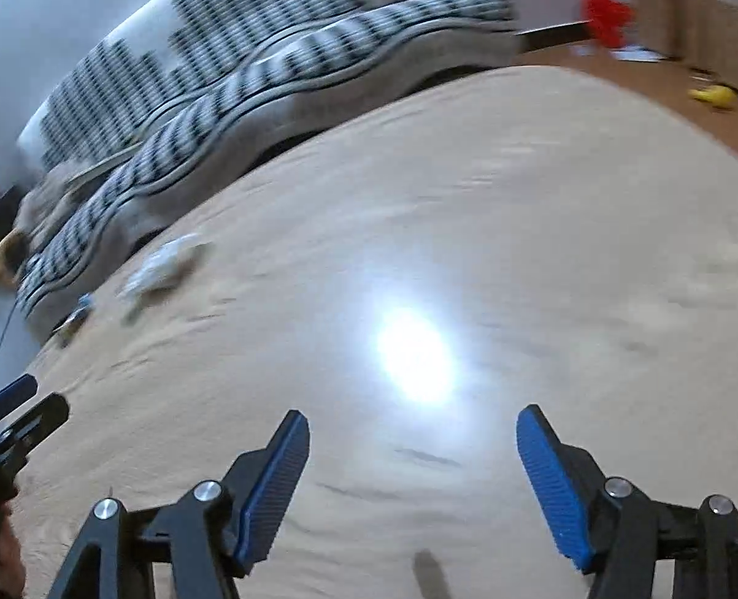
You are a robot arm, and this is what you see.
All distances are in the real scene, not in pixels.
How far is point x=578, y=228 located from point x=103, y=346? Answer: 48.8cm
How far away from the viewer does point x=545, y=35 sit? Answer: 135.8cm
Please compute the straight-line distance between point x=497, y=506 and point x=327, y=515. Answer: 8.4cm
Which has the larger depth value, point x=497, y=506 or point x=578, y=228? Answer: Point x=578, y=228
